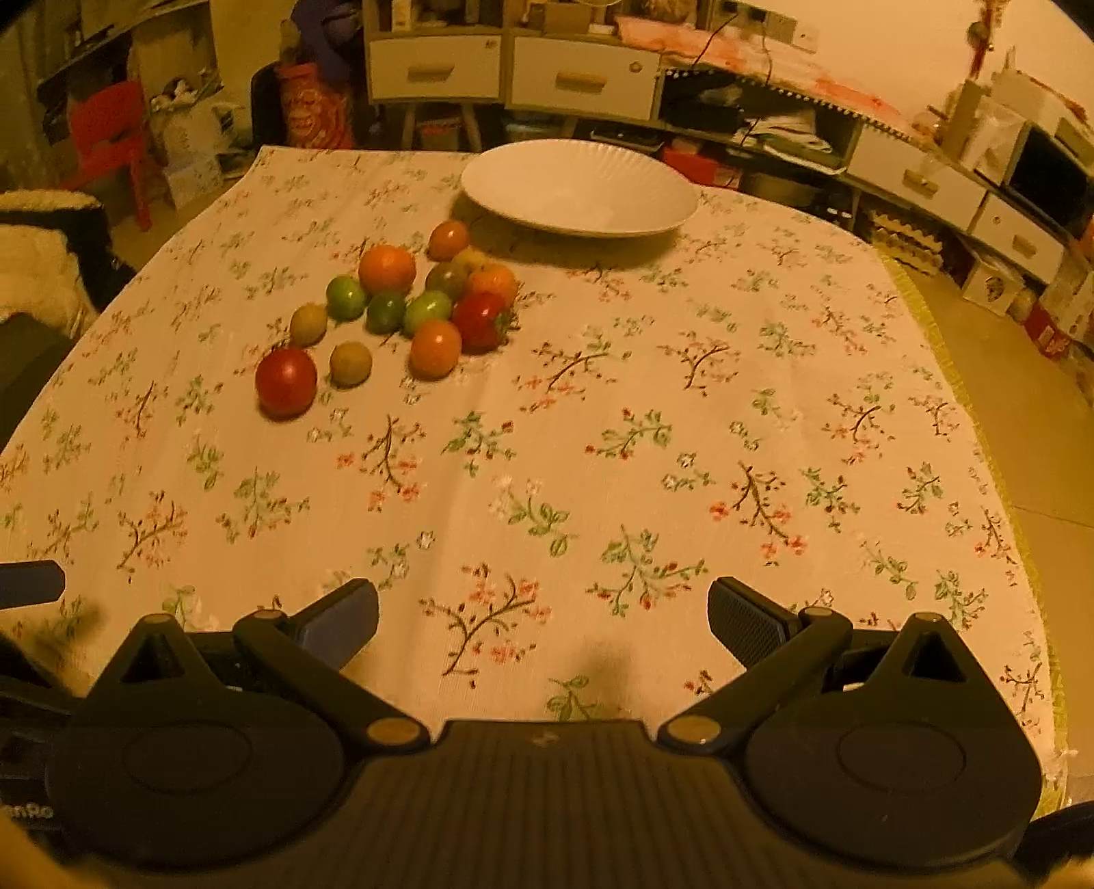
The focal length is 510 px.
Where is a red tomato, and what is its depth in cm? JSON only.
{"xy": [480, 316], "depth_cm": 29.7}
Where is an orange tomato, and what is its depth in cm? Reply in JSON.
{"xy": [385, 267], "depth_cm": 31.6}
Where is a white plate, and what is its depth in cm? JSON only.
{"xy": [571, 187], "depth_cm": 44.2}
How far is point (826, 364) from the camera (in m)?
0.323
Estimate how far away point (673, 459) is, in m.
0.267
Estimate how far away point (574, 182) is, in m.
0.444
